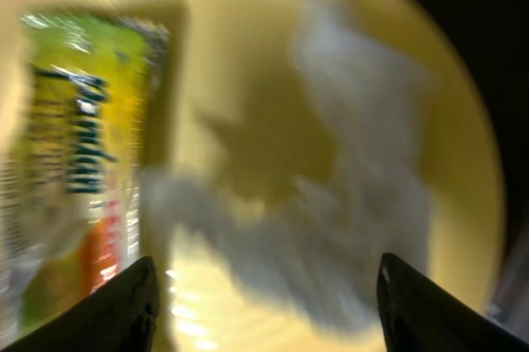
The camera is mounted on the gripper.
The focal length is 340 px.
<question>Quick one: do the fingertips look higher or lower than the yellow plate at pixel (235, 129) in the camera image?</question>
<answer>lower</answer>
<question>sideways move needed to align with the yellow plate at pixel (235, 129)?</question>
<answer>0.9 cm left</answer>
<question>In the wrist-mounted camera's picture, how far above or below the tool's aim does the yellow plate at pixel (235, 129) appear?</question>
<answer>3.0 cm up</answer>
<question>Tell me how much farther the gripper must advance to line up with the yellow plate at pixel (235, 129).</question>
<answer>4.5 cm</answer>
